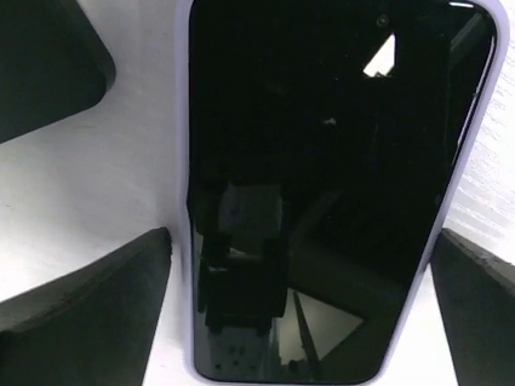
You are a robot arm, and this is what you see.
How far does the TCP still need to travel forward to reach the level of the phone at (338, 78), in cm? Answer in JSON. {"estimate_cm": 1.0}
